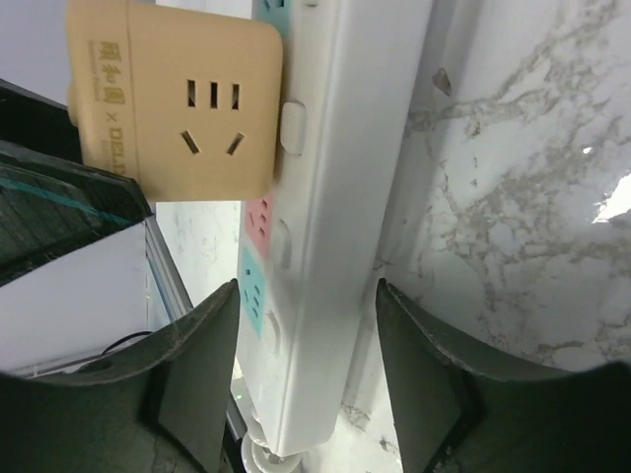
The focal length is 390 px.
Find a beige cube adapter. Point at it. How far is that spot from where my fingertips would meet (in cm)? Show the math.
Where the fingertips would meet: pixel (308, 291), depth ≈ 14.9 cm
Beige cube adapter: pixel (174, 93), depth ≈ 10.6 cm
Forward = object depth - fingertip depth = 10.6 - 14.9 = -4.3 cm
Right of the fingertips ≈ -3.7 cm
Down from the fingertips ≈ -6.1 cm
Total distance = sqrt(forward^2 + right^2 + down^2) = sqrt((-4.3)^2 + (-3.7)^2 + (-6.1)^2) = 8.3 cm
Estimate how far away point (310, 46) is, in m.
0.105
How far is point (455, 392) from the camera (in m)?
0.067
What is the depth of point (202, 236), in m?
0.353
